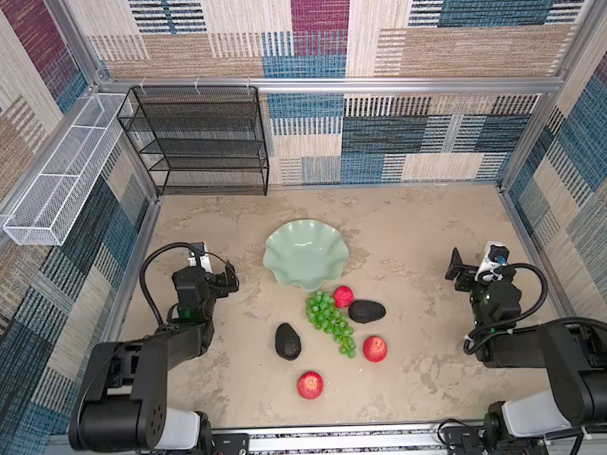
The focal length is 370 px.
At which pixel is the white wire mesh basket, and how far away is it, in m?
(44, 216), 0.712 m
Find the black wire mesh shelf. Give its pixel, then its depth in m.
(191, 139), 1.126 m
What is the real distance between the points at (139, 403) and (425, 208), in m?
0.975
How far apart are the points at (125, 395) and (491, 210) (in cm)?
109.9
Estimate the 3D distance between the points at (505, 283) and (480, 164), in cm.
61.7
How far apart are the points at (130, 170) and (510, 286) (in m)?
1.086
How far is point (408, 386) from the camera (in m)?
0.836
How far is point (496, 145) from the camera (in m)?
1.167
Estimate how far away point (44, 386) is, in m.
0.771
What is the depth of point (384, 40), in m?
0.898
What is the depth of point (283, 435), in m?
0.783
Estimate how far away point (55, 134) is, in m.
0.803
